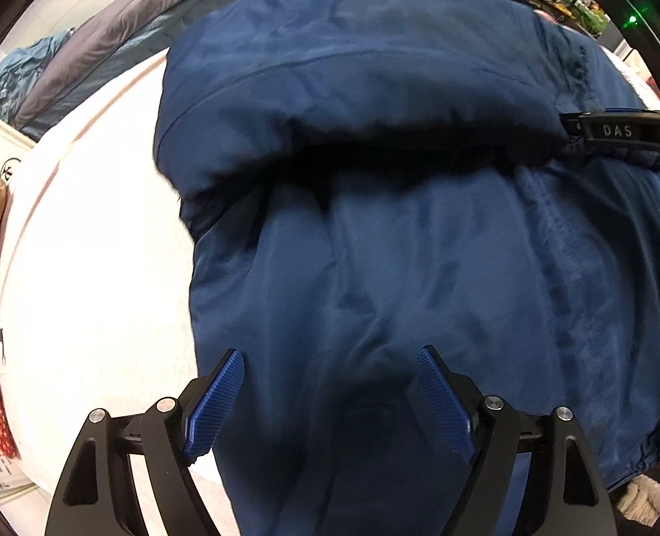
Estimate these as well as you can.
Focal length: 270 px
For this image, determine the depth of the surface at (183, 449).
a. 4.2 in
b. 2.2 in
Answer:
b.
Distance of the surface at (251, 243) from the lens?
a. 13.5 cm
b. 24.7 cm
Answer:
a.
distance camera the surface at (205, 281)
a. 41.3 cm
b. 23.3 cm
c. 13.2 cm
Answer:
c.
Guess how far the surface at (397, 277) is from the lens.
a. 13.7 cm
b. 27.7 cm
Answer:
a.
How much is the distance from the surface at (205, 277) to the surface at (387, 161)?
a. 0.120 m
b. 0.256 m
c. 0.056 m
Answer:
a.
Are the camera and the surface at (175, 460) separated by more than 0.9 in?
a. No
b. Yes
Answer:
b.
